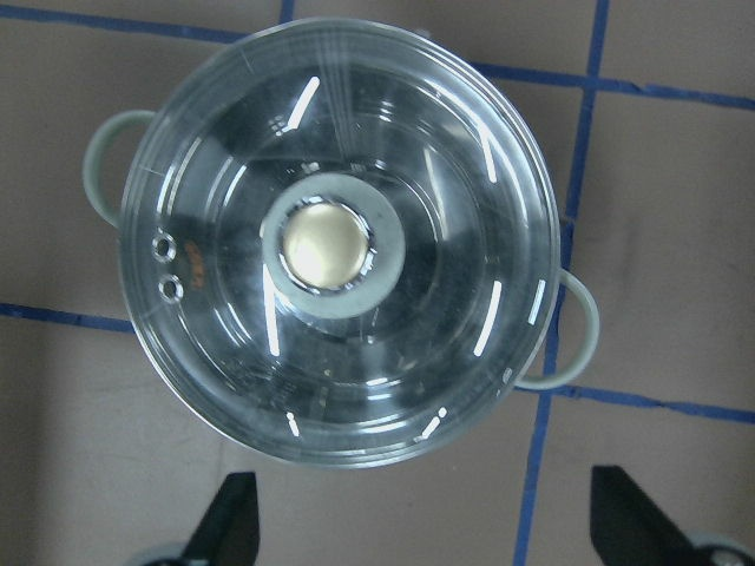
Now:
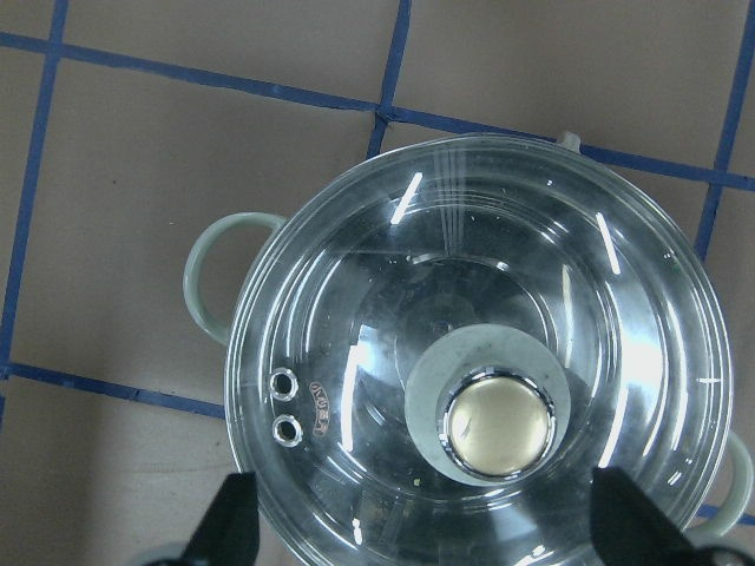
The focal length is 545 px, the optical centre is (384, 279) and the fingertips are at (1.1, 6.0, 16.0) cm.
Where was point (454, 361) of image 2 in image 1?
[294, 196]
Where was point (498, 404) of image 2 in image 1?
[323, 224]
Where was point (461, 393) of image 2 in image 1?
[292, 216]
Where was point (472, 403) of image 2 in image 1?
[302, 225]
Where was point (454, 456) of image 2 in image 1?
[289, 272]
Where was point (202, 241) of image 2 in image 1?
[95, 141]
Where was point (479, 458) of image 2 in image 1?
[307, 270]
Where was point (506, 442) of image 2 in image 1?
[330, 257]
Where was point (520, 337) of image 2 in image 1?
[356, 184]
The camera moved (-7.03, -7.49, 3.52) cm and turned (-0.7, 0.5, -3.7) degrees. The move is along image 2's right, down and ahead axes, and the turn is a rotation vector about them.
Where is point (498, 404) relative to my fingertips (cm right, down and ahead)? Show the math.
Match in image 1: (323, 224)
Lens distortion: small
Corrected for the turn = (323, 224) rotated by (0.7, -0.5, 3.7) degrees = (322, 213)
Parallax in y = 213 − 404 = -191 px
Pixels from centre = 213 − 279 = -66 px
Depth = (focal length × move down − pixels from centre × move ahead) ÷ parallax = (545 × (-7.49) − (-66) × 3.52) ÷ (-191) = (-4082.05 − (-232.32)) ÷ (-191) = -3849.73 ÷ (-191) = 20.2 cm
Right of the camera = (x − centre x) × depth ÷ focal length = (498 − 384) × 20.2 ÷ 545 = 4.2 cm
Down from the camera = (y − centre y) × depth ÷ focal length = (404 − 279) × 20.2 ÷ 545 = 4.6 cm
Offset = (right, down, depth) − fingertips = (4.2, 4.6, 20.2) − (1.1, 6.0, 16.0) = (3.1, -1.4, 4.2) cm
Between the fingers? no
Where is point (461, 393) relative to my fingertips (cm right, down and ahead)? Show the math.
Match in image 1: (292, 216)
Lens distortion: small
Corrected for the turn = (292, 216) rotated by (0.7, -0.5, 3.7) degrees = (291, 203)
Parallax in y = 203 − 393 = -190 px
Pixels from centre = 203 − 279 = -76 px
Depth = (focal length × move down − pixels from centre × move ahead) ÷ parallax = (545 × (-7.49) − (-76) × 3.52) ÷ (-190) = (-4082.05 − (-267.52)) ÷ (-190) = -3814.53 ÷ (-190) = 20.1 cm
Right of the camera = (x − centre x) × depth ÷ focal length = (461 − 384) × 20.1 ÷ 545 = 2.8 cm
Down from the camera = (y − centre y) × depth ÷ focal length = (393 − 279) × 20.1 ÷ 545 = 4.2 cm
Offset = (right, down, depth) − fingertips = (2.8, 4.2, 20.1) − (1.1, 6.0, 16.0) = (1.7, -1.8, 4.1) cm
Between the fingers? no
